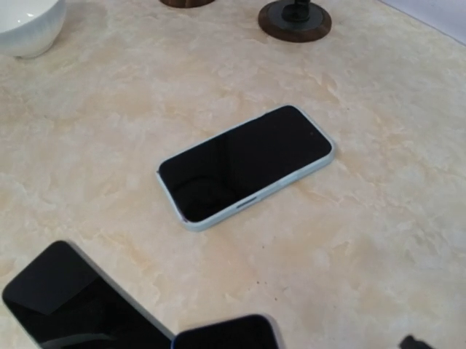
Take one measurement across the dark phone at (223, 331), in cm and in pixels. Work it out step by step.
Physical size ≈ 6.2 cm
Edge pixels: (183, 331), (273, 331)
Size in pixels = 273 − 183 = 90 px
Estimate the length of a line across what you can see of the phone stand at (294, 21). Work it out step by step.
Physical size ≈ 9.3 cm
Edge pixels: (258, 21), (331, 21)
Size in pixels = 331 − 258 = 73 px
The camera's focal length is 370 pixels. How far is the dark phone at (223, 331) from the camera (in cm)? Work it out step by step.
Distance from the camera = focal length × physical size ÷ size in pixels = 370 × 6.2 ÷ 90 = 25.5 cm
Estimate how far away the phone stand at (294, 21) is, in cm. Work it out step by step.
Distance from the camera = focal length × physical size ÷ size in pixels = 370 × 9.3 ÷ 73 = 47.1 cm
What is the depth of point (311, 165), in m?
0.320
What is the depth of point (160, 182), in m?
0.312
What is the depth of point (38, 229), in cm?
30.1
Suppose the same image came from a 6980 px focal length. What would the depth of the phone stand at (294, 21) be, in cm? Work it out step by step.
Distance from the camera = focal length × physical size ÷ size in pixels = 6980 × 9.3 ÷ 73 = 889.2 cm
